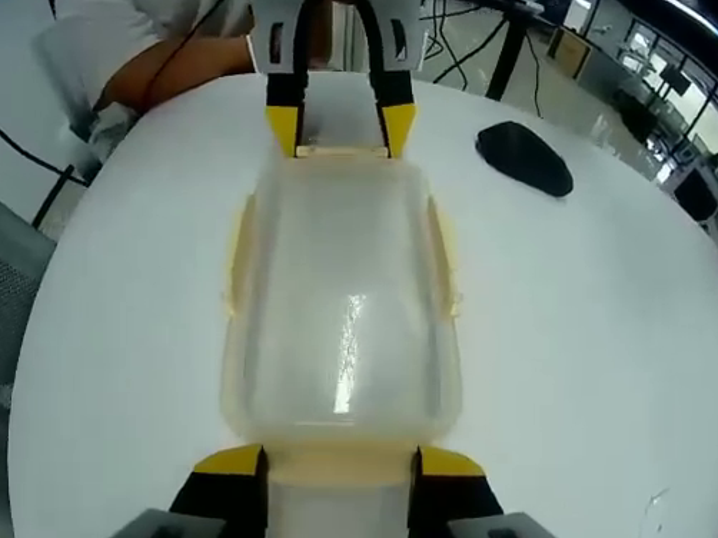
### Tell me the distance from the viewpoint to the spot at pixel x=139, y=216. Measure in cm. Tell me briefly.
19.5cm, roughly.

### If I'm looking through this camera, how far away is the spot at pixel x=475, y=487? Measure in cm. Tell me briefly.
Maybe 6.8cm.

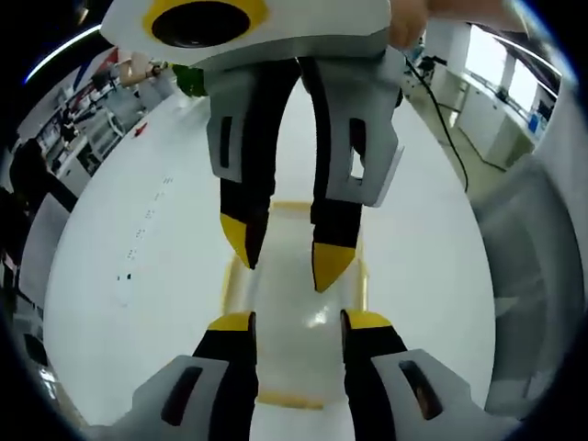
### Tell me the distance from the viewpoint to the spot at pixel x=175, y=152. Measure in cm. Tell me briefly.
38.9cm, roughly.

### If I'm looking through this camera, how far away is the spot at pixel x=254, y=274? Measure in cm. Tell me briefly.
Maybe 22.5cm.

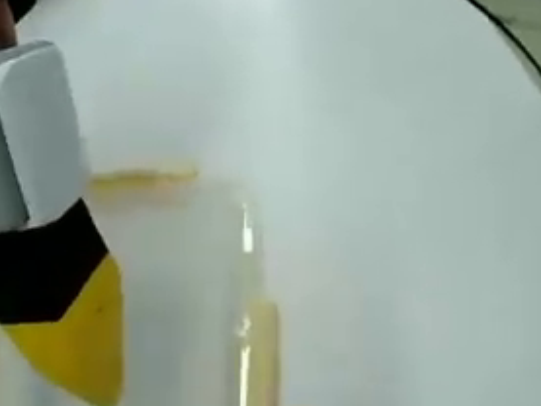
### Tell me the distance from the viewpoint to the spot at pixel x=217, y=268. Measure in cm. Tell me briefly.
22.1cm, roughly.

### If I'm looking through this camera, how far away is the spot at pixel x=332, y=235? Measure in cm. Tell me briefly.
Maybe 23.1cm.

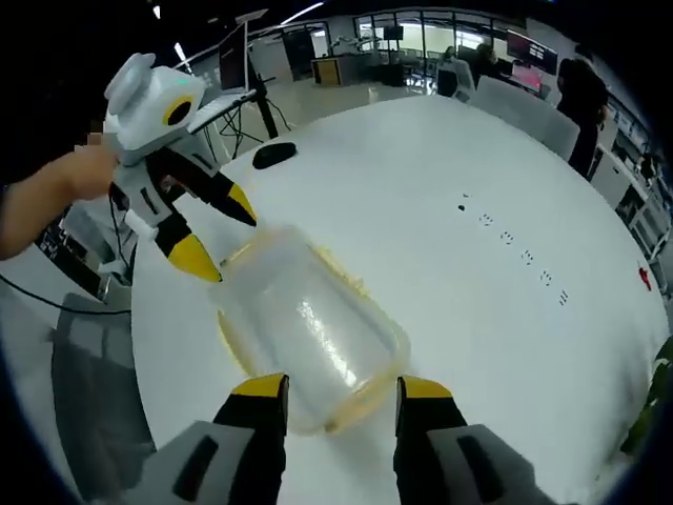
### Tell me the distance from the viewpoint to the spot at pixel x=280, y=271. Measure in cm. Tell me briefly.
28.0cm, roughly.

### If I'm looking through this camera, how far away is the spot at pixel x=429, y=336? Measure in cm. Tell me briefly.
Maybe 20.8cm.

